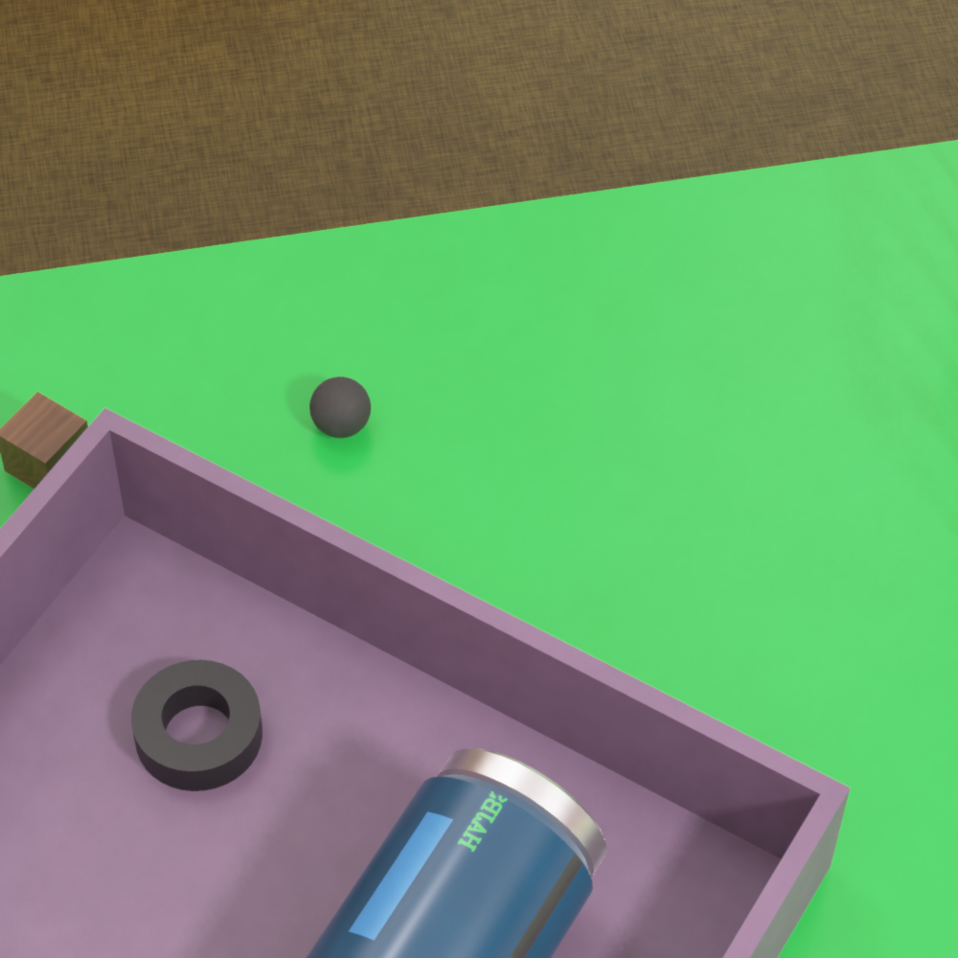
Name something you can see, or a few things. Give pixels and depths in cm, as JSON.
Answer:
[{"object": "jar", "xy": [473, 869], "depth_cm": 109.0}, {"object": "cube", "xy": [38, 438], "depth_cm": 131.2}]

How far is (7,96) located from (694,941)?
66.16 inches

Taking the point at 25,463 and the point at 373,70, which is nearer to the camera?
the point at 25,463

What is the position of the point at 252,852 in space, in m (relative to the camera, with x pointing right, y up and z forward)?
(-0.104, -0.172, 1.211)

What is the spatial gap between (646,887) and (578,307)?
34.5cm

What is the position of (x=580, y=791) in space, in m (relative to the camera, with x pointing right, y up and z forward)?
(0.047, -0.146, 1.231)

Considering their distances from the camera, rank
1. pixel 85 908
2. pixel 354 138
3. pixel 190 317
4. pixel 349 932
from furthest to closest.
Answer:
1. pixel 354 138
2. pixel 190 317
3. pixel 85 908
4. pixel 349 932

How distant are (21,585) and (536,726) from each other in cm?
25.4

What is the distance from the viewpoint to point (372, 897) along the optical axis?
109.4 cm

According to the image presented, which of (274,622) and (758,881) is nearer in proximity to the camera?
(758,881)

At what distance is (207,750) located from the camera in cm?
122.0

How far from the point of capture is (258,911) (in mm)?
1194

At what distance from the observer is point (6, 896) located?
3.928 feet

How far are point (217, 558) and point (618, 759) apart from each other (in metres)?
0.23

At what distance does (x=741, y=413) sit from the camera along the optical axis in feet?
4.48

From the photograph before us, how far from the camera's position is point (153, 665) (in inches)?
49.97

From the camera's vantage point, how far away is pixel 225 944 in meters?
1.18

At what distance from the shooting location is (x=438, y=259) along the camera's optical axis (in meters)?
1.42
